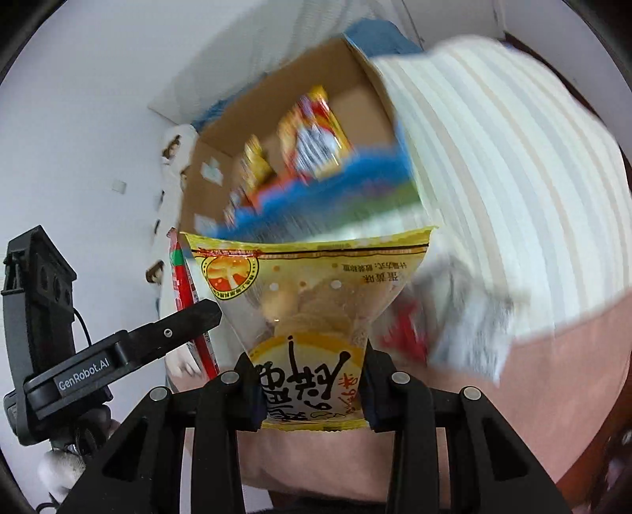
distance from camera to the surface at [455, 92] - 219 mm
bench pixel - No bench visible
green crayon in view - No
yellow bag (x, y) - [307, 300]
